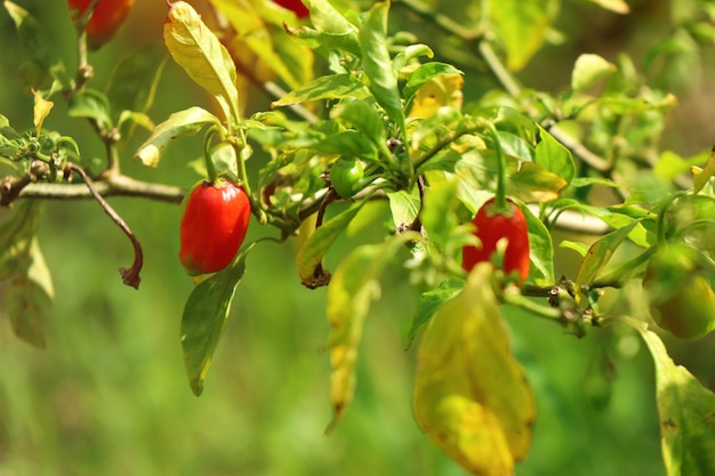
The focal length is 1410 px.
[request] For this image, determine the depth of the green leaf seen at (354, 312).
[reply] Roughly 36.5 cm.
[request] Estimate the actual length of the green leaf seen at (354, 312).
[reply] It comes to about 5.0 cm.
[request] Could you tell me how long the pepper stem seen at (500, 172) is in the real world?
[reply] 2.8 cm, roughly.
[request] Before I go further, how long is the ripe red chili pepper seen at (213, 226)?
[reply] It measures roughly 3.3 cm.
[request] how big is the dried brown stem seen at (109, 210) lengthwise
[reply] Roughly 4.9 cm at its longest.
[request] How wide must the gripper open to fit around the ripe red chili pepper seen at (213, 226)?
[reply] It measures about 2.2 cm.
[request] Can I get the width of the yellow leaf seen at (438, 95)?
[reply] It measures about 1.5 cm.
